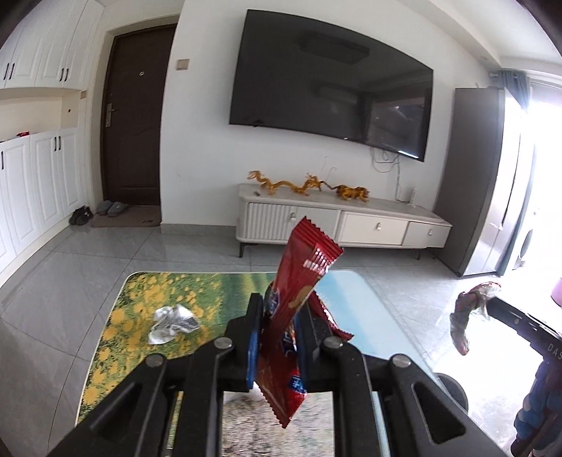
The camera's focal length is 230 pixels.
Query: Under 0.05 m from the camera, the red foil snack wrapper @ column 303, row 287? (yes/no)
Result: No
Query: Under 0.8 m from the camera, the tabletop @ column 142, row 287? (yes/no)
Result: Yes
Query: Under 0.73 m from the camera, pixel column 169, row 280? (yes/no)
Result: Yes
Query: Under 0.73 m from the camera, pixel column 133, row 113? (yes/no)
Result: No
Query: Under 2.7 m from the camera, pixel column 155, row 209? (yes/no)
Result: Yes
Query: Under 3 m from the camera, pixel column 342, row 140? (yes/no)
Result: Yes
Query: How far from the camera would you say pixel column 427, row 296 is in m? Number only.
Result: 1.24
